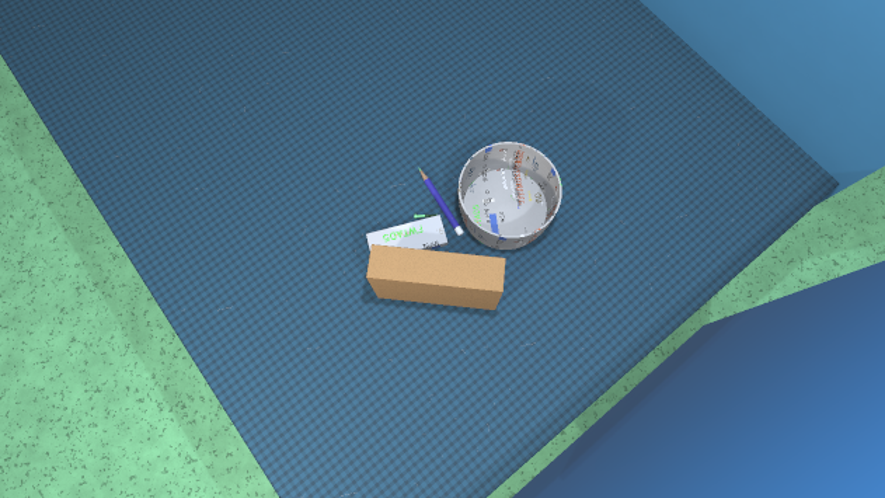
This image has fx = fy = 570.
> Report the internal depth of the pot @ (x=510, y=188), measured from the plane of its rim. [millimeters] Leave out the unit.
76
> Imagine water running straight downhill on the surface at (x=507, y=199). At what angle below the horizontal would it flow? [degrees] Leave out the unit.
0
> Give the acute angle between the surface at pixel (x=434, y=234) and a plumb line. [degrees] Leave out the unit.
90
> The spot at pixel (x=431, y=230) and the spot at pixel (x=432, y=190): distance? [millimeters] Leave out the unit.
68
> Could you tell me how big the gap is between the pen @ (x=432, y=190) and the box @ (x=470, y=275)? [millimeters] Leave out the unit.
62
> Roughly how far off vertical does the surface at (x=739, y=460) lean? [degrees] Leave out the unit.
0
